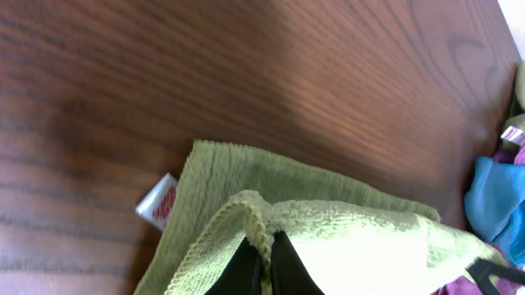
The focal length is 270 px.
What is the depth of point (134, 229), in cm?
12.0
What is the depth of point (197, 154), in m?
0.128
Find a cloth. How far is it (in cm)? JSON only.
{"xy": [495, 207], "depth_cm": 40.2}
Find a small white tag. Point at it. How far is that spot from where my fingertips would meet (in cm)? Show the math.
Where the fingertips would meet: pixel (261, 241), depth: about 9.5 cm
Small white tag: pixel (153, 208), depth: about 12.4 cm
Forward = object depth - fingertip depth = 12.4 - 9.5 = 2.9 cm
Right of the fingertips: about -5.1 cm
Down from the fingertips: about -0.5 cm
Straight-line distance = sqrt(forward^2 + right^2 + down^2) = sqrt(2.9^2 + (-5.1)^2 + (-0.5)^2) = 5.9 cm
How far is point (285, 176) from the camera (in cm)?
16.3
